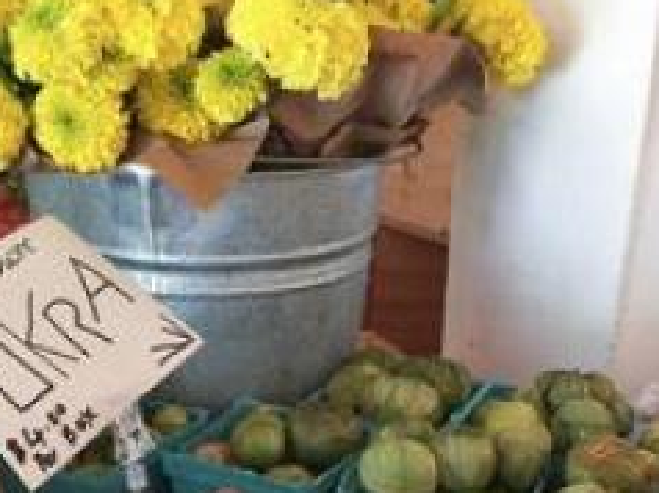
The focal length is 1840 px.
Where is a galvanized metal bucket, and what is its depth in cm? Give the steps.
Location: (239, 267)
Opposite edges: (29, 192), (364, 311)
Size in pixels = √((364 − 29)² + (311 − 192)²) = 356 px
Real size ≈ 25.1 cm
Distance = focal length × real size ÷ size in pixels = 1840 × 25.1 ÷ 356 = 129.7 cm
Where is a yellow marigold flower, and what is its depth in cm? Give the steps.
Location: (300, 37)
Opposite edges: (233, 6), (364, 70)
Size in pixels = √((364 − 233)² + (70 − 6)²) = 146 px
Real size ≈ 9.3 cm
Distance = focal length × real size ÷ size in pixels = 1840 × 9.3 ÷ 146 = 117.2 cm
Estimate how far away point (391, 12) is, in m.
1.347
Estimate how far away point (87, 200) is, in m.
1.292
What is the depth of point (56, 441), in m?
1.120
